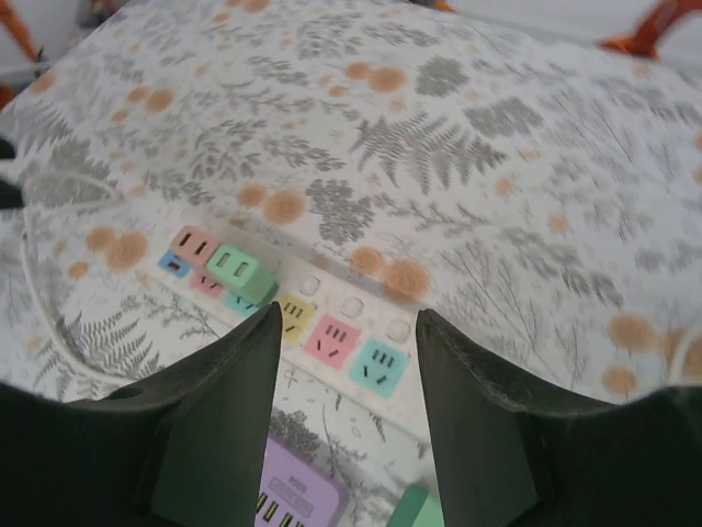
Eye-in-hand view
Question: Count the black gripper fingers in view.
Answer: two

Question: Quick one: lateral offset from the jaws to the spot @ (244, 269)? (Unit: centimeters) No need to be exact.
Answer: left by 8 cm

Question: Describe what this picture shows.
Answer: Two black gripper fingers are over a patterned white cloth holding a pale board with colored squares, a pink block and a green block on the board, and part of a purple object nearby.

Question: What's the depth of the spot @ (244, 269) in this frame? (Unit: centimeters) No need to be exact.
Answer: approx. 32 cm

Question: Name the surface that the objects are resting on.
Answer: a white cloth with a leaf and dot pattern

